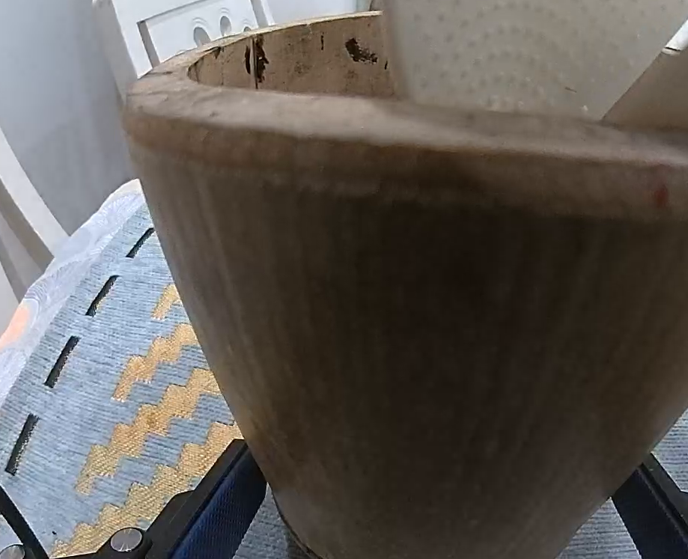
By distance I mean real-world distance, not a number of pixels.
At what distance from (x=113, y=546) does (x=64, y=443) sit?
0.109 m

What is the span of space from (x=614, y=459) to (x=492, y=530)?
0.025 metres

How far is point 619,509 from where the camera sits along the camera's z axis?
0.297 feet

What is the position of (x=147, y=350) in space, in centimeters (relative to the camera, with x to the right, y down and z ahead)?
(-8.8, 2.9, 19.0)

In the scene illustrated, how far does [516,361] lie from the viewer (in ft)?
0.137

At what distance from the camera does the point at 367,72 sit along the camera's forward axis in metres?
0.104

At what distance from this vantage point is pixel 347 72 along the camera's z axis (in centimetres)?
10.2

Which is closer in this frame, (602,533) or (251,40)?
(251,40)

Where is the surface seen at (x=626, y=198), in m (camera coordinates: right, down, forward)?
(0.021, -0.007, 0.030)

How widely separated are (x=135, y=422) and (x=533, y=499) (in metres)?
0.153

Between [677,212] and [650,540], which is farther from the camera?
[650,540]

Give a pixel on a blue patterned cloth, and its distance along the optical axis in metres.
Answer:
(125, 388), 0.175 metres

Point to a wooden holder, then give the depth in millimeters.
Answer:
(462, 343), 41 millimeters

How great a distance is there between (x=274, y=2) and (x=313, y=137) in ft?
2.896

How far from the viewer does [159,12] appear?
40.9 centimetres

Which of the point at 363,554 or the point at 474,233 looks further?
the point at 363,554

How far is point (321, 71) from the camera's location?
99 millimetres

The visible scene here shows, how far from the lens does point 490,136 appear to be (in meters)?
0.032

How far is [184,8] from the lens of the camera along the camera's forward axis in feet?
1.490
